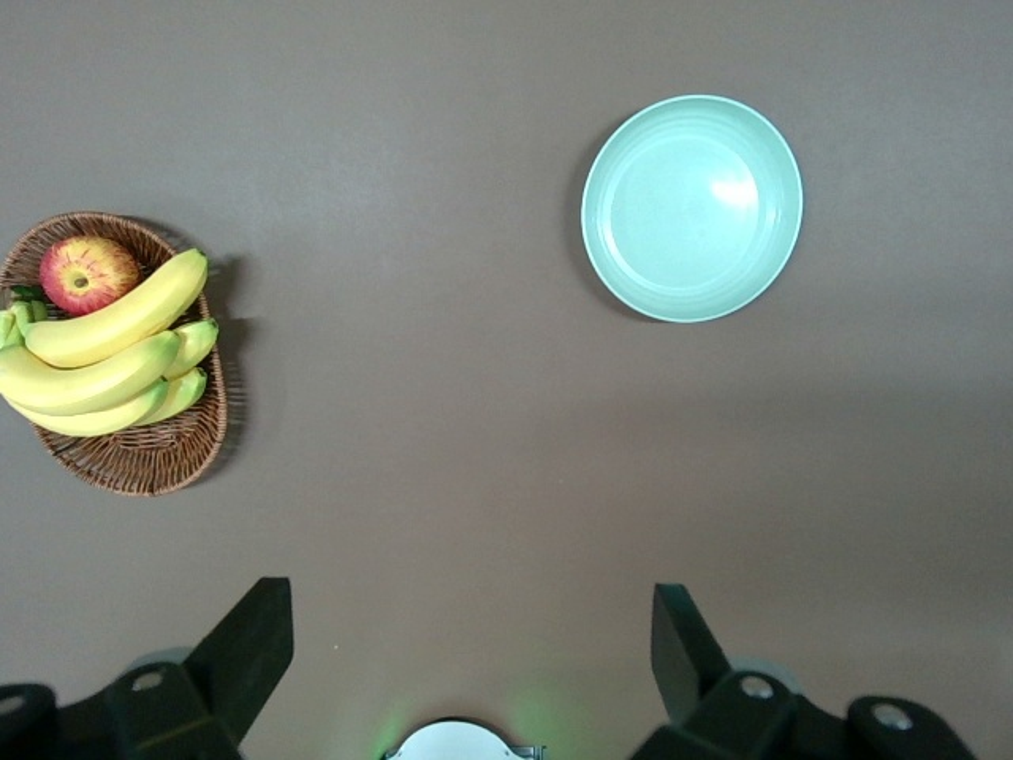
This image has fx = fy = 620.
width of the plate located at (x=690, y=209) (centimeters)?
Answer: It's about 19.8 cm across.
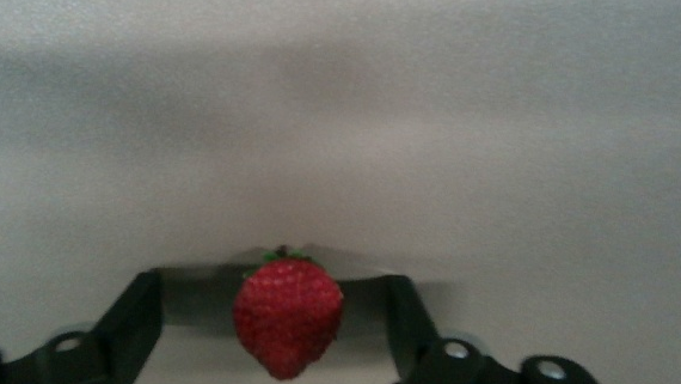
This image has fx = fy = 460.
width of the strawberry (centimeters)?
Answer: It's about 3.1 cm across.
